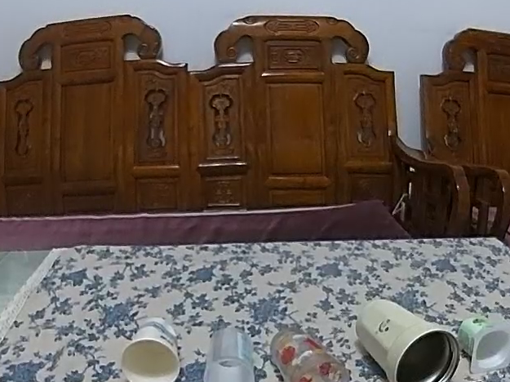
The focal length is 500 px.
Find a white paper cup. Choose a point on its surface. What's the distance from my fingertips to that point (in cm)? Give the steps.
Where the fingertips would meet: at (249, 380), depth ~ 13.1 cm
White paper cup: at (149, 363), depth ~ 58.4 cm
Forward = object depth - fingertip depth = 58.4 - 13.1 = 45.3 cm
Right of the fingertips ~ -12.0 cm
Down from the fingertips ~ 10.2 cm
Distance = sqrt(forward**2 + right**2 + down**2) = sqrt(45.3**2 + (-12.0)**2 + 10.2**2) = 48.0 cm
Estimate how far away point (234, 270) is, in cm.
91.6
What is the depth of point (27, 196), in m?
1.657
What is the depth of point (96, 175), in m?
1.654
